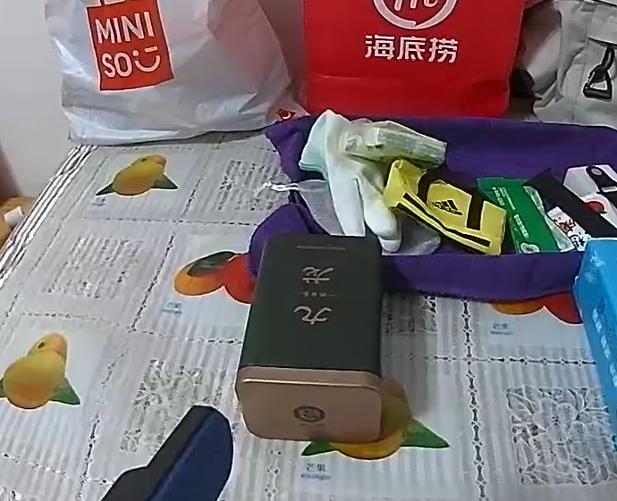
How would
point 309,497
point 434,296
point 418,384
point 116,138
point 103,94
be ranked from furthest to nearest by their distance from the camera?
point 116,138 → point 103,94 → point 434,296 → point 418,384 → point 309,497

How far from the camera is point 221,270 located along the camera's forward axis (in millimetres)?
435

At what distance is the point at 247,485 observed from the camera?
30.1 centimetres

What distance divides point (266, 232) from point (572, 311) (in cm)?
24.1

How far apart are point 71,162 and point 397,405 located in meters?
0.447

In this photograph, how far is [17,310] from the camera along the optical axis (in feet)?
1.354

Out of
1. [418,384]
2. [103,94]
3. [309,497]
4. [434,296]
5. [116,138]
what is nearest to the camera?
[309,497]

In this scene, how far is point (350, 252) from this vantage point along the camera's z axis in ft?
1.163

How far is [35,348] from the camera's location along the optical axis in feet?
1.257

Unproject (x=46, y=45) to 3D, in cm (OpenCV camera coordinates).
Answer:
(-38.8, -28.4, 68.6)

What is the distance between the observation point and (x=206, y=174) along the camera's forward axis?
53.2 centimetres

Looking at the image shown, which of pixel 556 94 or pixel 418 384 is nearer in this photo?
pixel 418 384

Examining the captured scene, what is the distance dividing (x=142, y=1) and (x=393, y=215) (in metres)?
0.300

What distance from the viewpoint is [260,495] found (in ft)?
0.972

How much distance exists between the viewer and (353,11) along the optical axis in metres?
0.522

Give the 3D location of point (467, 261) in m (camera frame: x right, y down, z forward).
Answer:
(0.112, 0.008, 0.378)

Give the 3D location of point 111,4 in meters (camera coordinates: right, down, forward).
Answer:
(-0.195, -0.225, 0.456)

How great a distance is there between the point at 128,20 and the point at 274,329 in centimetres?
33.5

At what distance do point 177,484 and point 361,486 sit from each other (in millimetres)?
232

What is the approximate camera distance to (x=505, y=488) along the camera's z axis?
28.6cm

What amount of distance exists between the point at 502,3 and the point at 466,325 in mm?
332

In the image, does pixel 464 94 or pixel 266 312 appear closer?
pixel 266 312

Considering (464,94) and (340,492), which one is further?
(464,94)
